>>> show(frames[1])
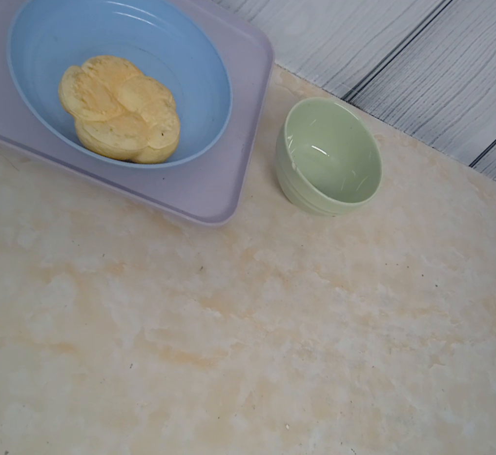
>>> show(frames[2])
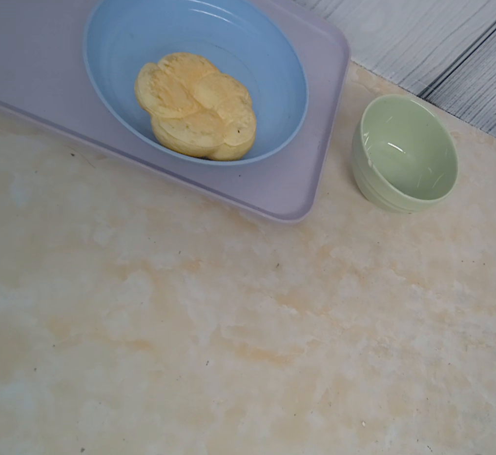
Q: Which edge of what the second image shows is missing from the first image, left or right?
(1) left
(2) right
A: 1
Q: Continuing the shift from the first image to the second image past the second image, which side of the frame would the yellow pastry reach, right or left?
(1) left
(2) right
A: 2
